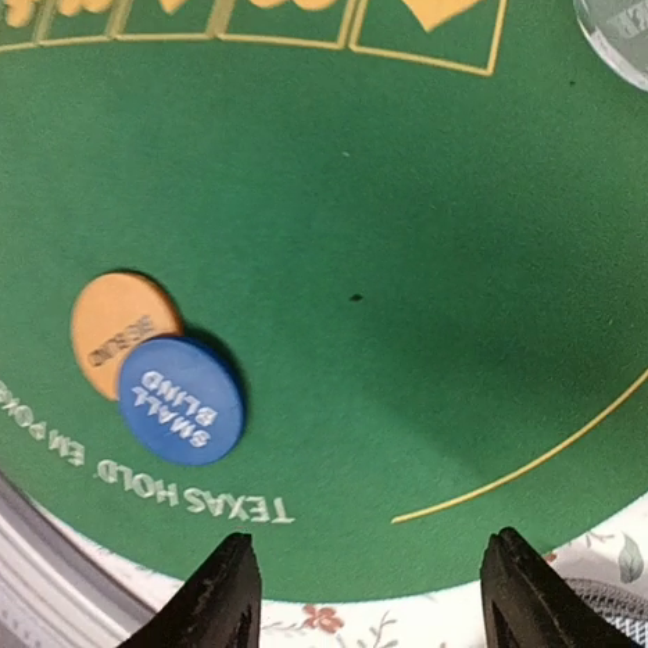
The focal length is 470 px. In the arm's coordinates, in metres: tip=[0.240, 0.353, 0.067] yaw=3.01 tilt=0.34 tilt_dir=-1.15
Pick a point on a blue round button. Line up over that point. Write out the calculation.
Blue round button: pixel (182, 405)
Going straight down, the gripper lands at: (400, 452)
Gap right in the picture ≈ -0.072 m
Gap up in the picture ≈ 0.014 m
Picture right, in the arm's axes = (cos(yaw), sin(yaw)) = (cos(3.01), sin(3.01)) = (-0.991, 0.131)
Picture up, in the arm's axes = (-sin(yaw), cos(yaw)) = (-0.131, -0.991)
Move = gap right * picture right + gap up * picture up = -0.072 * (-0.991, 0.131) + 0.014 * (-0.131, -0.991) = (0.070, -0.023) m
New position = tip + move = (0.240, 0.353) + (0.070, -0.023) = (0.310, 0.330) m
Distance to move = sqrt(0.070^2 + (-0.023)^2) = 0.074 m
Lined up already (within 0.02 m)? 0.074 >= 0.02, so no
